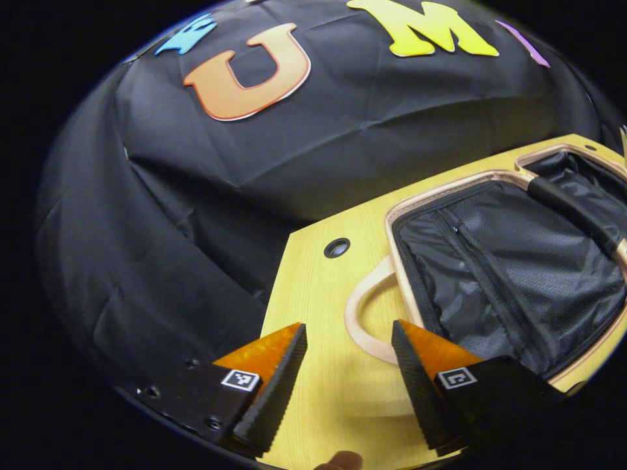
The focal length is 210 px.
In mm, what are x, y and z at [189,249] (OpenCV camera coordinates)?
(-301, 37, 429)

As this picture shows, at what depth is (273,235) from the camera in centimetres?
51.2

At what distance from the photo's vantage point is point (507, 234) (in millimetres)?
157

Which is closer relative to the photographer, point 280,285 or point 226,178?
point 280,285

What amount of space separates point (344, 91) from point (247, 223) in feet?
1.293

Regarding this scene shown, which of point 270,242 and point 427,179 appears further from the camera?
point 270,242

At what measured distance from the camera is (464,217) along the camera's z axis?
0.213m

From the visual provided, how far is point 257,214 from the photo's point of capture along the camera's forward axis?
474 mm

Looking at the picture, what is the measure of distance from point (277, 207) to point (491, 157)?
1.749 feet

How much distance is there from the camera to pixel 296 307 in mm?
285

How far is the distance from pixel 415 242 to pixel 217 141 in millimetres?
436

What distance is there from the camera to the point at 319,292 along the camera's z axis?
291 mm

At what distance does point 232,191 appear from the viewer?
1.406ft

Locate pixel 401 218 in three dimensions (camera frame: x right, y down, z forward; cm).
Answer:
(12.2, -2.7, 26.7)

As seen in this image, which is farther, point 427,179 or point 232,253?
point 232,253

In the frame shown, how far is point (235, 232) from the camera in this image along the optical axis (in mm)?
495

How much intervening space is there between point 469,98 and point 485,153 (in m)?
0.158
